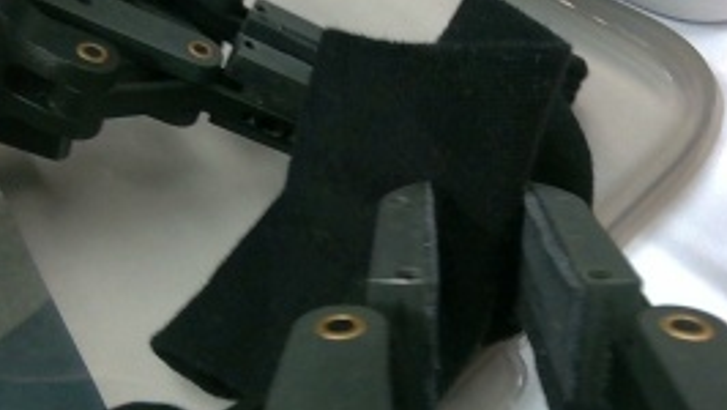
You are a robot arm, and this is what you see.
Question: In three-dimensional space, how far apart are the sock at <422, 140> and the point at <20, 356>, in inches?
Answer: Close to 5.2 in.

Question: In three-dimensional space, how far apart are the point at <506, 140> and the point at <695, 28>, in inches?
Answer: Close to 4.5 in.

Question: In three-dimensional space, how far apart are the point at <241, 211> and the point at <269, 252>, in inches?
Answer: Close to 2.0 in.

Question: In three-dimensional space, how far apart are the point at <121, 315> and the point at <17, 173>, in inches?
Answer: Close to 3.0 in.

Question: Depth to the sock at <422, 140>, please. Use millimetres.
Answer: 96 mm or so.

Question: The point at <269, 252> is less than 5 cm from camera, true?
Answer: No

